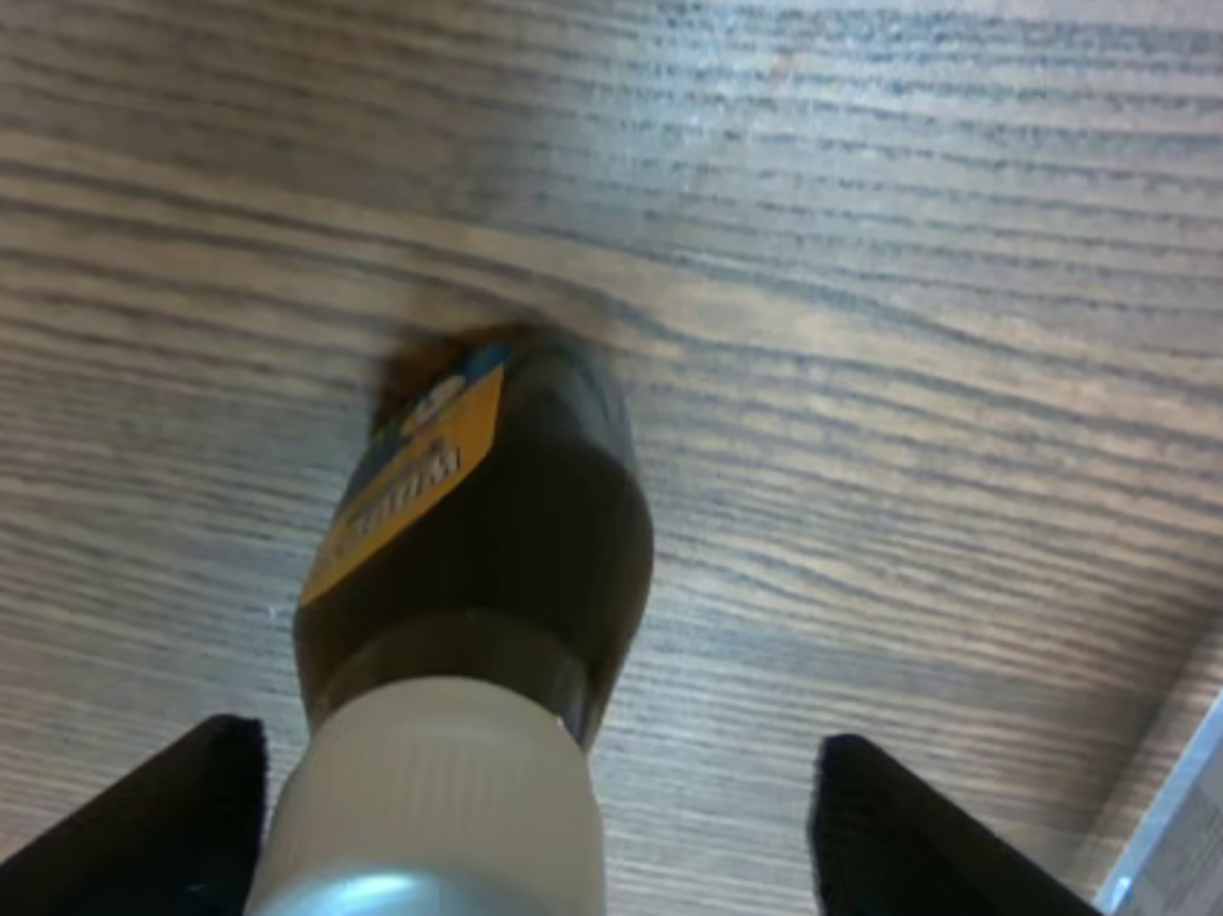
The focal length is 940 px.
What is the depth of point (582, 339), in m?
0.166
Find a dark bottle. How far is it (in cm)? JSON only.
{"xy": [478, 588], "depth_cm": 10.0}
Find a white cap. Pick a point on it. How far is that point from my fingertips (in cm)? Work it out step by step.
Where the fingertips would meet: pixel (528, 769), depth ≈ 9.5 cm
White cap: pixel (432, 853), depth ≈ 6.7 cm
Forward = object depth − fingertip depth = 6.7 − 9.5 = -2.8 cm
Right of the fingertips ≈ -0.7 cm
Down from the fingertips ≈ -0.4 cm
Straight-line distance = √(forward² + right² + down²) = √((-2.8)² + (-0.7)² + (-0.4)²) = 2.9 cm
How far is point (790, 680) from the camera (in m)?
0.194
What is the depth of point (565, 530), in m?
0.111
